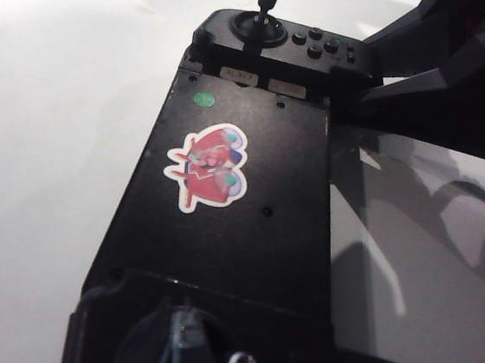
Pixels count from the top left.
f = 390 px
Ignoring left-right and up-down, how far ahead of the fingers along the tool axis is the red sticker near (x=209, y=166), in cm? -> 7 cm
